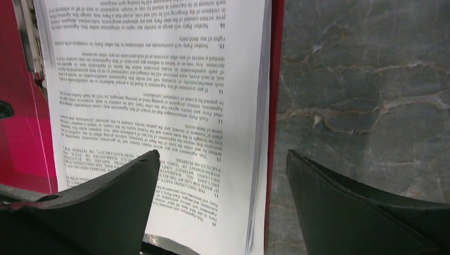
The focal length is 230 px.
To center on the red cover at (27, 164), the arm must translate left.
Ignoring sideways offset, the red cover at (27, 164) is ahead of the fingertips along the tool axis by 5.7 cm.
